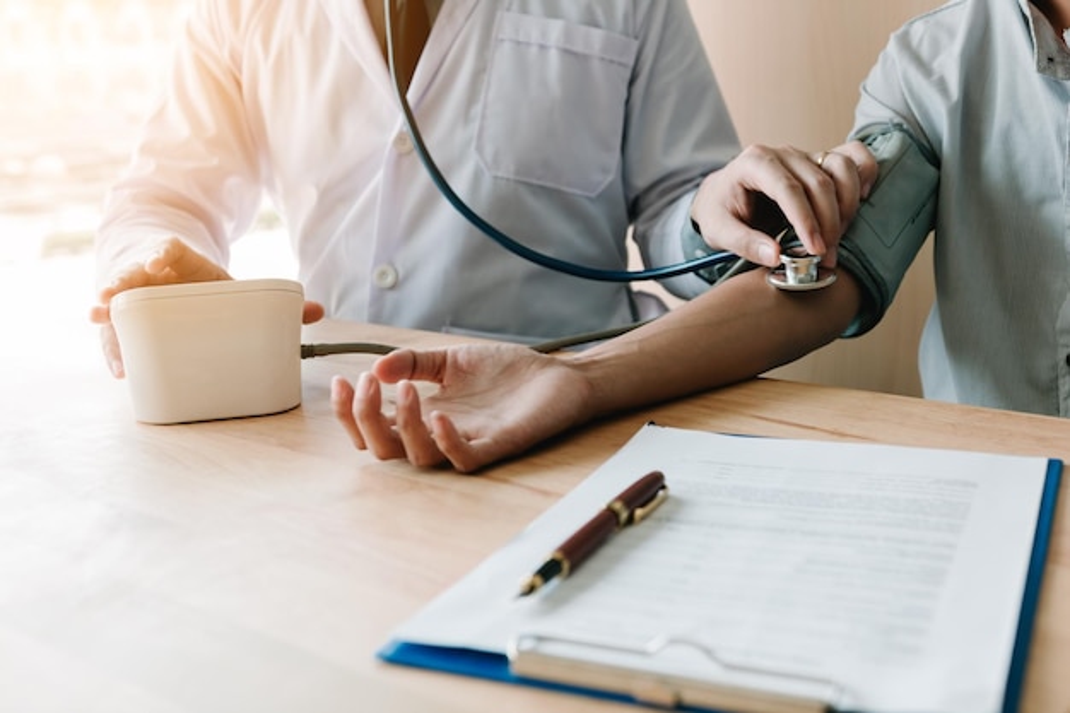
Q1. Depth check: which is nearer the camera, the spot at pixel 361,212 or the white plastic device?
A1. The white plastic device.

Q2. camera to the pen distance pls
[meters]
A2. Approximately 0.97 m.

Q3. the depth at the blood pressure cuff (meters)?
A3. Approximately 1.35 m.

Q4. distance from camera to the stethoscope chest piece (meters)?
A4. Approximately 1.26 m.

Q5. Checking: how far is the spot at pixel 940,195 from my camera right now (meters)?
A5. Approximately 1.43 m.

